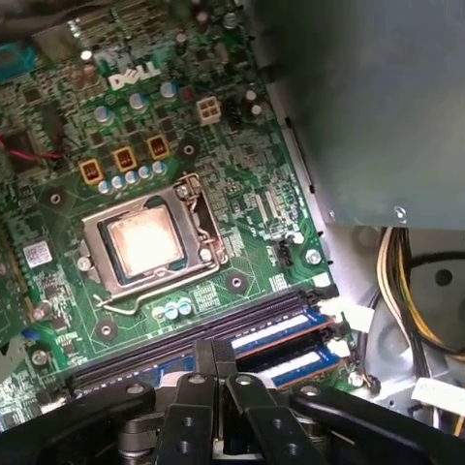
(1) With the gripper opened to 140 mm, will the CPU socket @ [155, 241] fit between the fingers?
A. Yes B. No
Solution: A.
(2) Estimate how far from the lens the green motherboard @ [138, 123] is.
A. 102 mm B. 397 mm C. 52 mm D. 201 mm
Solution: D.
